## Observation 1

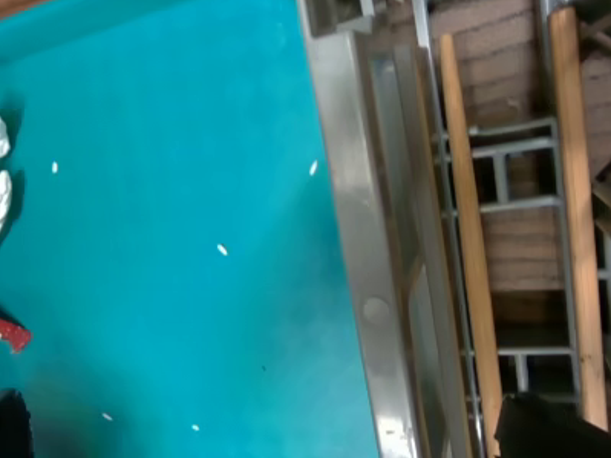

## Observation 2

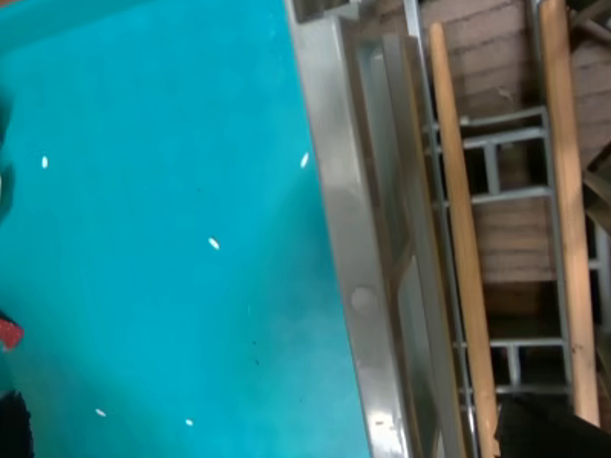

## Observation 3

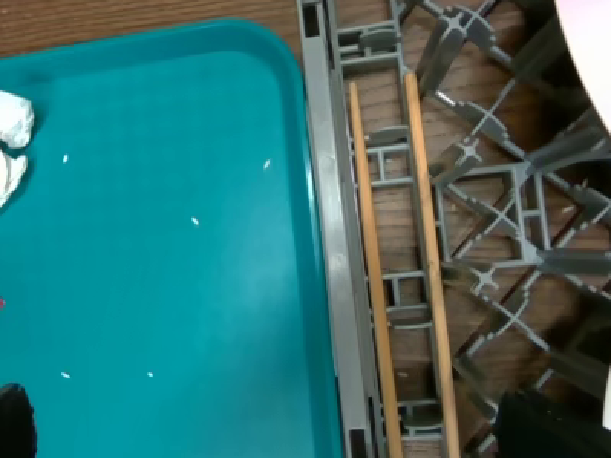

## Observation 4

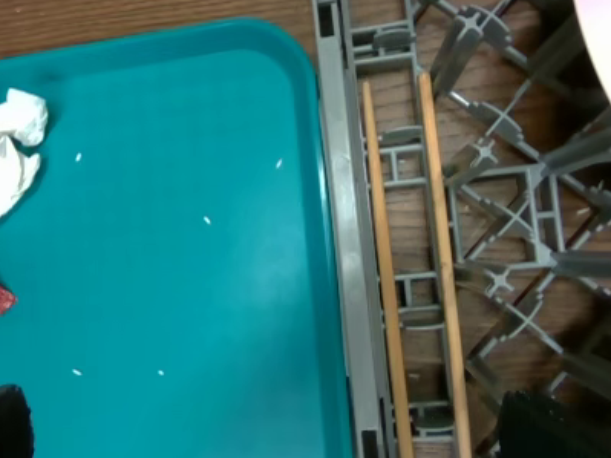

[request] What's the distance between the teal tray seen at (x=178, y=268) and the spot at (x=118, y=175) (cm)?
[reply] Looks like 7.3 cm.
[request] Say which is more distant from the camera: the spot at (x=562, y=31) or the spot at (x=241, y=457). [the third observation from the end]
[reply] The spot at (x=241, y=457) is further.
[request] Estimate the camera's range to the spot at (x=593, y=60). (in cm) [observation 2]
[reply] It's roughly 16.4 cm from the lens.
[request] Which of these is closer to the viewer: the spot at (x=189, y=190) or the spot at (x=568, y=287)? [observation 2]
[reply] The spot at (x=568, y=287), it seems.
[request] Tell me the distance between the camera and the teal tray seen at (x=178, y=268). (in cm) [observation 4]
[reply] I'd say 30.8 cm.
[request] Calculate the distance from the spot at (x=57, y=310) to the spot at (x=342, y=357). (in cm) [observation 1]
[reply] Best guess: 16.1 cm.
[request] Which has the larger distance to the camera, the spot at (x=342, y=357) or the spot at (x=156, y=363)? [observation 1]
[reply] The spot at (x=156, y=363), I'd say.
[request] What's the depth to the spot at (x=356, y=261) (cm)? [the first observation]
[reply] 10.0 cm.
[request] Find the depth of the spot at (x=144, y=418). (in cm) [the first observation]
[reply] Somewhere near 26.4 cm.
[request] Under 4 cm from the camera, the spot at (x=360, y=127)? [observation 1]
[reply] No.
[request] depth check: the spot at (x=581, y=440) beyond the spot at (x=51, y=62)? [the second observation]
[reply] No.
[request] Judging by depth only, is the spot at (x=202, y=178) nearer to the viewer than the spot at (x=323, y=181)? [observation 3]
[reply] No.
